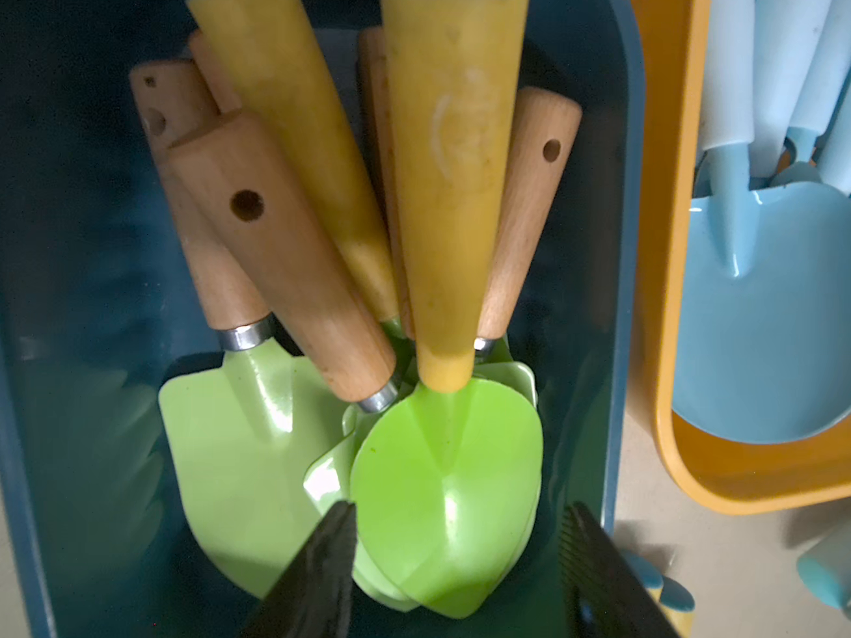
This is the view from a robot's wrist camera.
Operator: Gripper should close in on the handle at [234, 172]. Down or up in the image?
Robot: up
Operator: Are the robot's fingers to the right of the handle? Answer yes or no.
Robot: Yes
